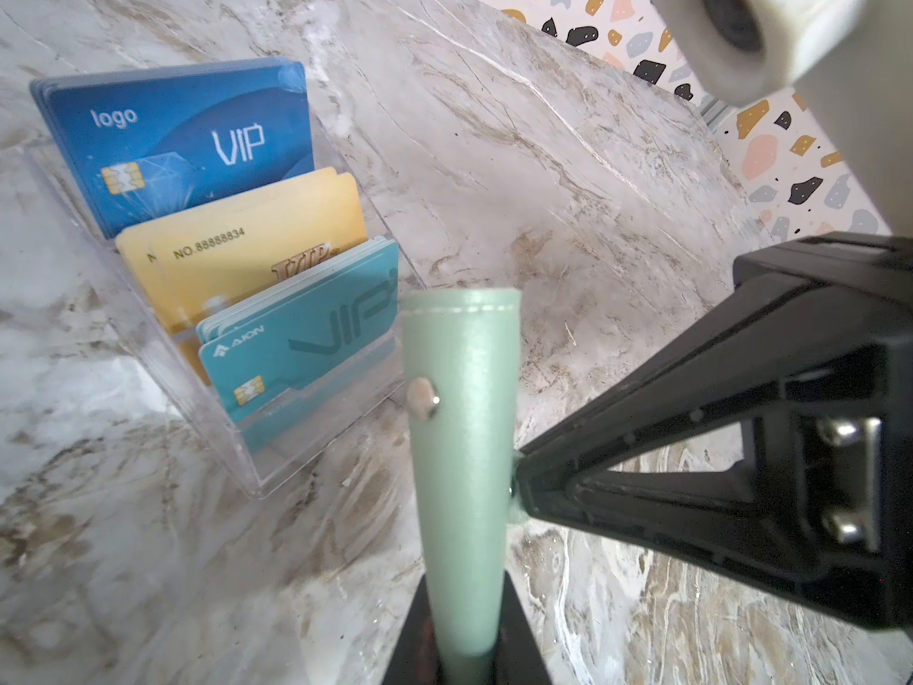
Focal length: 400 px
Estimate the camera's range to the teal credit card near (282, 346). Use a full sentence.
Along the camera's viewing axis, the teal credit card near (282, 346) is 156 mm out.
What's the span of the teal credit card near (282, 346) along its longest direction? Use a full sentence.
The object referred to as the teal credit card near (282, 346) is roughly 89 mm long.
